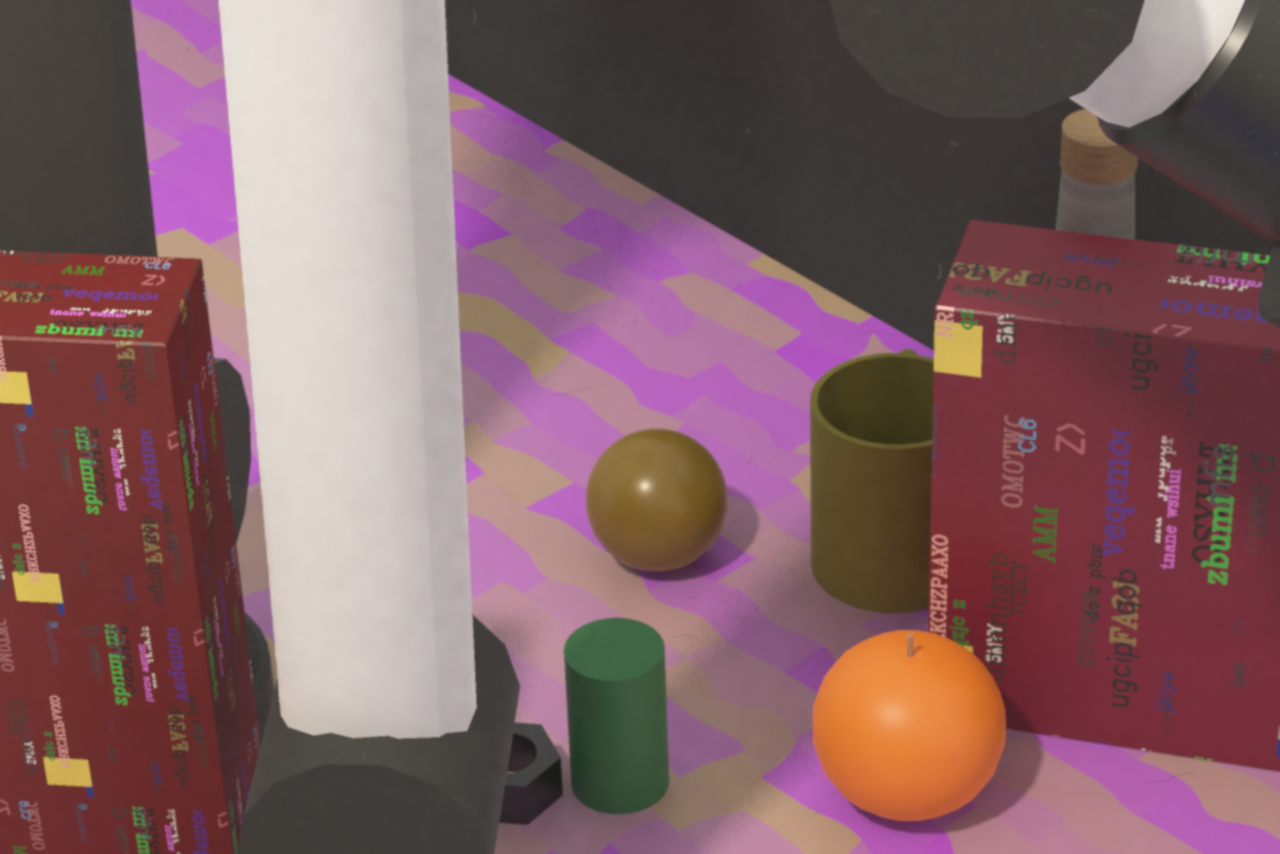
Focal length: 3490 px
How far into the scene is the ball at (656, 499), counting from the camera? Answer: ~1.48 m
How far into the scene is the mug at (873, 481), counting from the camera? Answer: ~1.45 m
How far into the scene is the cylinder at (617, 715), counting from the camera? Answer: ~1.36 m
